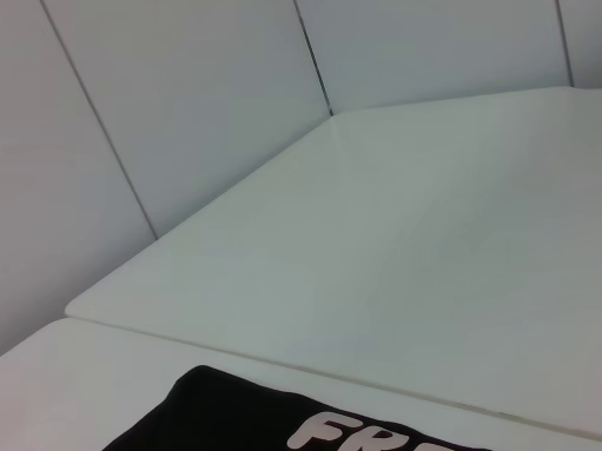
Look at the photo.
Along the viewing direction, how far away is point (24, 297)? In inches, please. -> About 35 in from the camera.
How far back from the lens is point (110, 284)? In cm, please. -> Maybe 90 cm.
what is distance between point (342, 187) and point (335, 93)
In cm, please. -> Around 33 cm, point to point.
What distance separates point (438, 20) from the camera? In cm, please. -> Point (438, 20) sits about 101 cm away.
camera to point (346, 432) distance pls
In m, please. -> Maybe 0.48 m.
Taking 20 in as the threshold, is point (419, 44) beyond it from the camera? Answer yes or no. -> Yes
